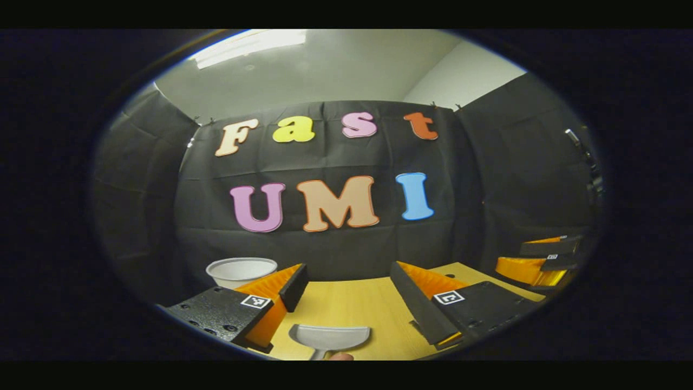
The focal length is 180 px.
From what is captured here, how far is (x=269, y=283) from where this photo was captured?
8.9 centimetres

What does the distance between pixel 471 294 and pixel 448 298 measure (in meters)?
0.013

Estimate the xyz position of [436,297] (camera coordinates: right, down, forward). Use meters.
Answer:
(0.044, 0.056, 0.061)

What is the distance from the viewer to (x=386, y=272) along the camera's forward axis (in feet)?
2.162

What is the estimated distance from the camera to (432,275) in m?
0.093

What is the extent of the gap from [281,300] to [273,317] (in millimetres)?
17

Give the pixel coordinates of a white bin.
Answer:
[241,270]

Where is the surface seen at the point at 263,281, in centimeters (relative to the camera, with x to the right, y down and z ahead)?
(-5.5, 6.3, 9.0)

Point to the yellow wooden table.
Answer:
(351,303)

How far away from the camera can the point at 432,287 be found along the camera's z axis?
8.1 centimetres

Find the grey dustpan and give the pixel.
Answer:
(331,336)

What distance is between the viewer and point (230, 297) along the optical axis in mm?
57

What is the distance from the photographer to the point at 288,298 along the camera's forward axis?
86 millimetres

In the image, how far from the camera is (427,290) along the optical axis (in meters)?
0.079

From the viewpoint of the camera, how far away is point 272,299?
7.2 cm
